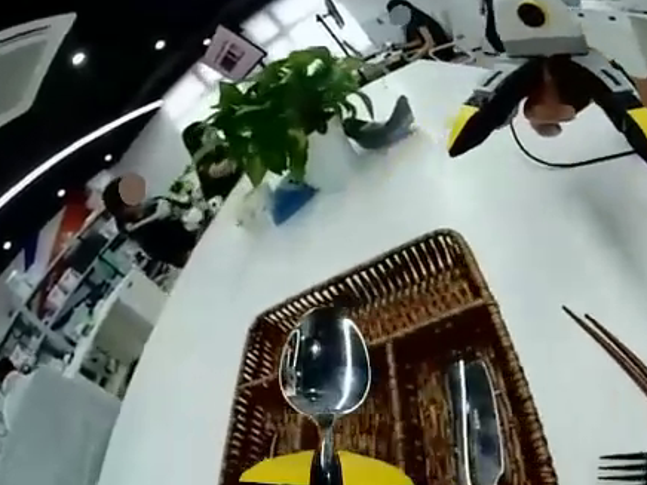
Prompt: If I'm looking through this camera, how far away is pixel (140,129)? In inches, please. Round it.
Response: approx. 179 in

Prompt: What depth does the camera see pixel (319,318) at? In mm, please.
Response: approx. 147 mm

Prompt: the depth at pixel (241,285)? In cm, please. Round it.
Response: approx. 59 cm

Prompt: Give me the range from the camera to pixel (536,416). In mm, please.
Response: approx. 118 mm

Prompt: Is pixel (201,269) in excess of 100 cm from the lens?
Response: no

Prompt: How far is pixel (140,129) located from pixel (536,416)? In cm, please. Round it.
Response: approx. 590 cm

